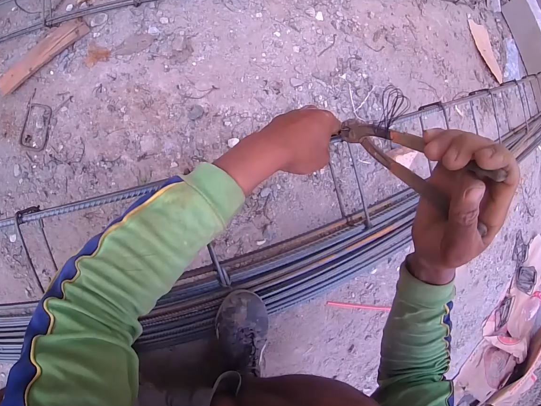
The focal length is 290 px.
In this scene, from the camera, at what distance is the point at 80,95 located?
0.478 metres

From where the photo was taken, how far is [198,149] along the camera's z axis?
0.555 metres

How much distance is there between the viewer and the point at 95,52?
0.479m

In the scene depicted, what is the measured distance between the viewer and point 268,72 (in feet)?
1.958

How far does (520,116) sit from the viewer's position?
0.869 metres

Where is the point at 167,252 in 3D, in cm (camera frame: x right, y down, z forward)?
(-8.2, 4.2, 22.4)

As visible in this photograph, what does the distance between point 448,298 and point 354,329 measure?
449 millimetres

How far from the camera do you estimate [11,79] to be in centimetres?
39.7

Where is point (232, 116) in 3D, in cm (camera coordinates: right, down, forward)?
(-7.7, -17.6, 57.2)

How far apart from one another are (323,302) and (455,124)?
2.127ft

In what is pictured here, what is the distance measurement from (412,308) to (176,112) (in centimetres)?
52.6

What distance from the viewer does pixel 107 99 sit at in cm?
49.7

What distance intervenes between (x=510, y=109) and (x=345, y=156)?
92.1cm

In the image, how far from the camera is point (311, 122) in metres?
0.318

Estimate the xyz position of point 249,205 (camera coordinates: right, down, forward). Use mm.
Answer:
(-42, 6, 591)

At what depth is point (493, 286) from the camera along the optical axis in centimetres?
83.8

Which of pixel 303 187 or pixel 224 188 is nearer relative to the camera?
pixel 224 188

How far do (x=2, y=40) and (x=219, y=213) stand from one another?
2.335 feet

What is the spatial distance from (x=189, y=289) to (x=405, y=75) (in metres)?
0.754

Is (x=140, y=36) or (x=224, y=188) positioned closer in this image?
(x=224, y=188)
